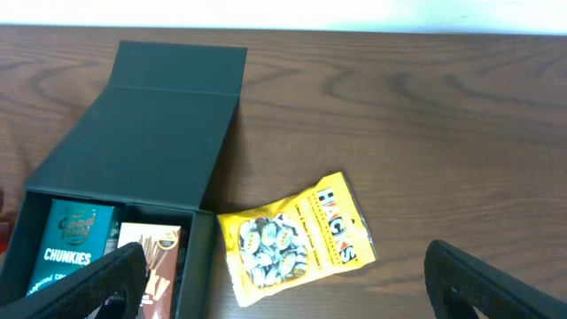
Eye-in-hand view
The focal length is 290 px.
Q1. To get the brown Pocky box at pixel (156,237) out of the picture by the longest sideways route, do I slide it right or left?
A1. right

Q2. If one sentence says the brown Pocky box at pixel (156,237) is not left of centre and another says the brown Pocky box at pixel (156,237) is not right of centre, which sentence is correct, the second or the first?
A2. the second

